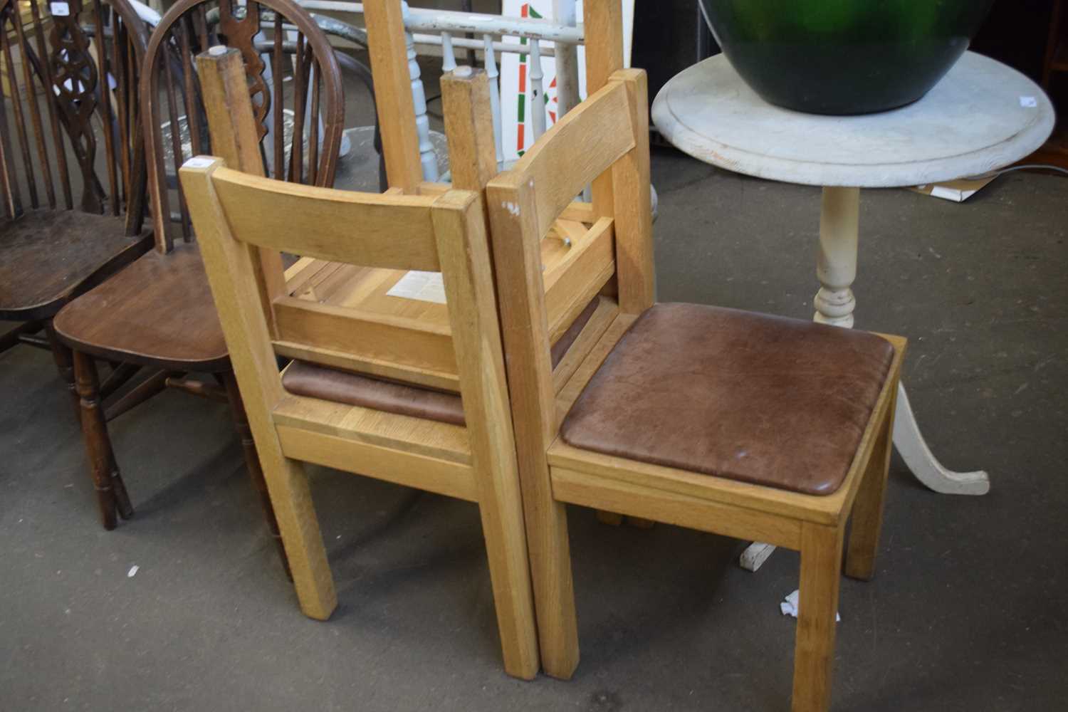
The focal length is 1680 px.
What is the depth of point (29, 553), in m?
2.979
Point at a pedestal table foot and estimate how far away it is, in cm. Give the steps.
Location: (928, 459)
Edges: (894, 415), (965, 493)
Size in pixels = sqrt((965 - 894)^2 + (493 - 415)^2) = 105 px
Actual size ≈ 18.0 cm
Distance from the camera = focal length * actual size / size in pixels = 1680 * 18.0 / 105 = 288.0 cm
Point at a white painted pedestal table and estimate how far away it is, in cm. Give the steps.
Location: (849, 164)
Edges: (721, 57), (986, 492)
Size in pixels = sqrt((986 - 721)^2 + (492 - 57)^2) = 509 px
Actual size ≈ 70.4 cm
Distance from the camera = focal length * actual size / size in pixels = 1680 * 70.4 / 509 = 232.4 cm
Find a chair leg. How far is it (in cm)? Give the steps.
Location: (253, 463)
Edges: (228, 372), (290, 579)
Size in pixels = sqrt((290 - 228)^2 + (579 - 372)^2) = 216 px
Actual size ≈ 35.2 cm
Distance from the camera = focal length * actual size / size in pixels = 1680 * 35.2 / 216 = 273.8 cm
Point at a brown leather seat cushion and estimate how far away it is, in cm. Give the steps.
Location: (734, 397)
Edges: (580, 397), (875, 397)
Size in pixels = 875 - 580 = 295 px
Actual size ≈ 41.2 cm
Distance from the camera = focal length * actual size / size in pixels = 1680 * 41.2 / 295 = 234.6 cm
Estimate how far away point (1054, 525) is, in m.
2.809
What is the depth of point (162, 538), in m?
2.998
